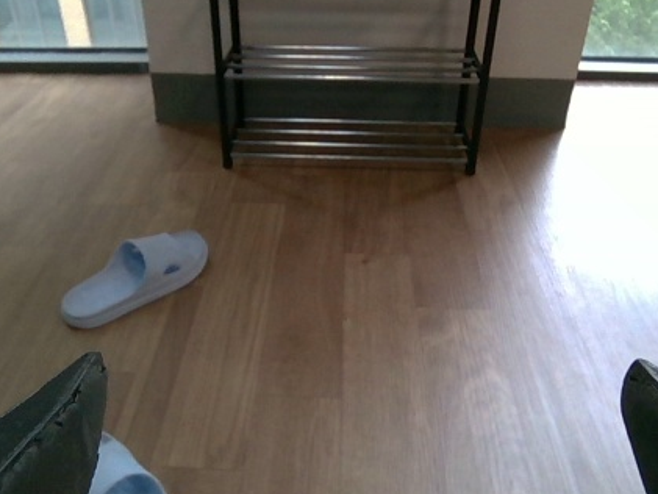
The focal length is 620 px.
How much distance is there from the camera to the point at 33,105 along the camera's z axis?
152.2cm

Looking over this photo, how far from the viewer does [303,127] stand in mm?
1367

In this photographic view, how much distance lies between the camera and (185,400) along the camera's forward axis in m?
0.76

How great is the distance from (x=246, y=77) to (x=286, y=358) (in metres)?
0.68

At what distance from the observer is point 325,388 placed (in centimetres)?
78.0

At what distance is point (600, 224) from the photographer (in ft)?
3.67

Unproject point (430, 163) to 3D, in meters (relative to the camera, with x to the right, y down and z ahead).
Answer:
(0.210, -0.174, 1.294)

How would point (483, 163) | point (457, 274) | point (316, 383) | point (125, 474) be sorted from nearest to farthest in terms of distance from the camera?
point (125, 474)
point (316, 383)
point (457, 274)
point (483, 163)

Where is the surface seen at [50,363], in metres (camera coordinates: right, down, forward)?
(-0.362, 0.151, 0.800)

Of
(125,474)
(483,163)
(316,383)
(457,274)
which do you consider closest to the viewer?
(125,474)

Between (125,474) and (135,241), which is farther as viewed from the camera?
(135,241)

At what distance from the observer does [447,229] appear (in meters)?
1.09

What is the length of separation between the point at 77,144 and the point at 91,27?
53.8 cm

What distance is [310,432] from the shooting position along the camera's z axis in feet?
2.37

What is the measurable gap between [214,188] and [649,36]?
1.25 m

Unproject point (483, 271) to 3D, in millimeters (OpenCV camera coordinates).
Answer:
(245, 38, 993)

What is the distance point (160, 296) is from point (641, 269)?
755mm

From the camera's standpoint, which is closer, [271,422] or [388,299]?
[271,422]

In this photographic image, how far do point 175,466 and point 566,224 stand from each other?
2.583ft

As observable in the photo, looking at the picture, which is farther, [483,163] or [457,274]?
[483,163]

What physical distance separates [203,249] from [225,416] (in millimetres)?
304

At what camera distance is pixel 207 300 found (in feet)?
3.00

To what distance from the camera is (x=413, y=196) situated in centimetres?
118.9
